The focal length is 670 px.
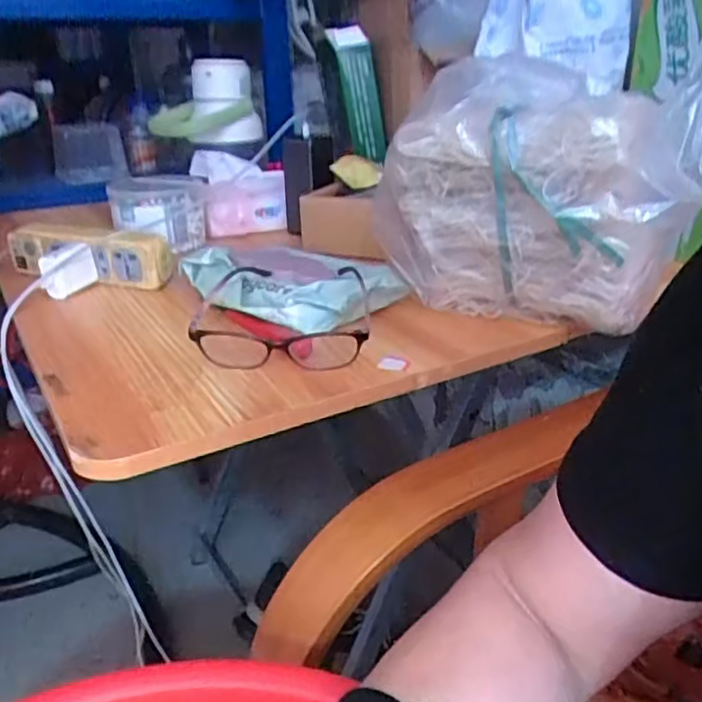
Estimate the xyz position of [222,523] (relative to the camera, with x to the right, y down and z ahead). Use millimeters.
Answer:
(-254, 342, 1338)

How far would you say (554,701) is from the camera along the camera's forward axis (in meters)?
0.343

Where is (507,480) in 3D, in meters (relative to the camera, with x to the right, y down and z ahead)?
(0.134, 0.111, 0.574)

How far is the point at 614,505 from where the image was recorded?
1.022ft

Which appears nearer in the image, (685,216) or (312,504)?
(685,216)

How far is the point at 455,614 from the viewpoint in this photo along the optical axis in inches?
14.34

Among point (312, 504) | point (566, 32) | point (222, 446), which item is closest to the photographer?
point (222, 446)

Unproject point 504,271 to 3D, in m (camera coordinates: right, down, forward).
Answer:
(0.136, -0.070, 0.596)

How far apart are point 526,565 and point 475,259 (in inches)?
12.50

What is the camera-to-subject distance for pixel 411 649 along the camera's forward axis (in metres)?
0.353

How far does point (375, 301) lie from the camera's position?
2.032 feet

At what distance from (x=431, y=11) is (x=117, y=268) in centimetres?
58.5

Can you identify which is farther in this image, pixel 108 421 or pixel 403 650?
pixel 108 421

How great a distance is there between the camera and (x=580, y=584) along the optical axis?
13.40 inches

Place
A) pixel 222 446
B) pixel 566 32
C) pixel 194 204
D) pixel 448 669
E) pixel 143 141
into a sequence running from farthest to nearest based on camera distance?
1. pixel 143 141
2. pixel 194 204
3. pixel 566 32
4. pixel 222 446
5. pixel 448 669

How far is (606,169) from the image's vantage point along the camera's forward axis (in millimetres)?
535

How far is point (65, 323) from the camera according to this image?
0.660 metres

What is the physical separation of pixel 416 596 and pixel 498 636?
0.268 m

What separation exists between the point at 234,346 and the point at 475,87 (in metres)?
0.293

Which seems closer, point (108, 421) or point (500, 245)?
point (108, 421)

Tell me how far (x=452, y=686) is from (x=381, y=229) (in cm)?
44.7

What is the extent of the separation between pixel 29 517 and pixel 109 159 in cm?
94.6

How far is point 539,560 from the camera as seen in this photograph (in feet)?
1.191
